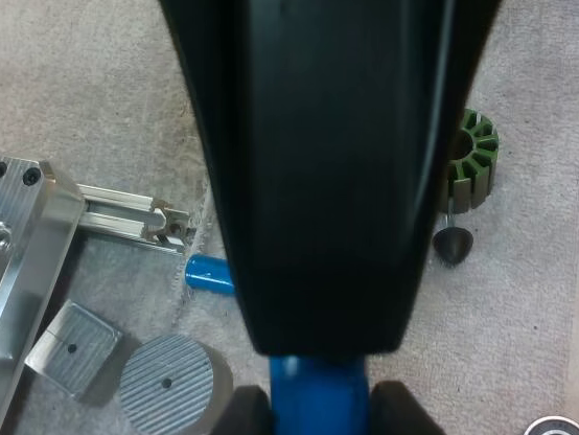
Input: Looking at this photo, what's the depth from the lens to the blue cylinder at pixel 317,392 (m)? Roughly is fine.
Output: Approx. 0.09 metres
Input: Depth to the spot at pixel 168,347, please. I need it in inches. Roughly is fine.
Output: Approx. 12 inches
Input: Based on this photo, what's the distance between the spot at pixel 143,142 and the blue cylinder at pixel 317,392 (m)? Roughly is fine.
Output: Approx. 0.33 metres
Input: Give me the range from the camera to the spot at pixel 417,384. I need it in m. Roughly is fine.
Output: Approx. 0.31 metres
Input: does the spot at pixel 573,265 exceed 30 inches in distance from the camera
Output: No
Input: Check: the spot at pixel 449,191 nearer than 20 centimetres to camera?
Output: No
